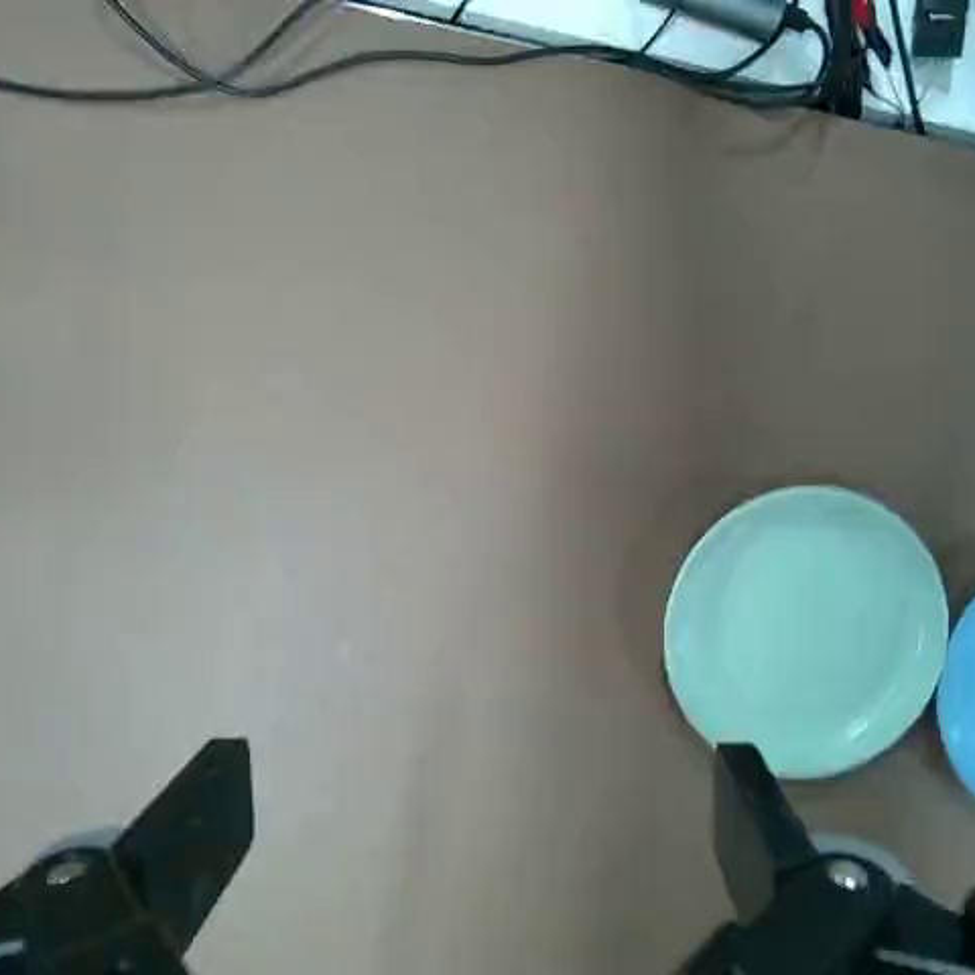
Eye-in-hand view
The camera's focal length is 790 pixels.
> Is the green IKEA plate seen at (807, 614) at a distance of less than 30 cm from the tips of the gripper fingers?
no
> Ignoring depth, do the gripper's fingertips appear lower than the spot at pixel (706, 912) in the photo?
no
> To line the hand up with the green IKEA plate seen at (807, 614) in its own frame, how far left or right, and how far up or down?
right by 19.6 cm; down by 8.0 cm
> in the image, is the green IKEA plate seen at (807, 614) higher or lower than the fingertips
higher
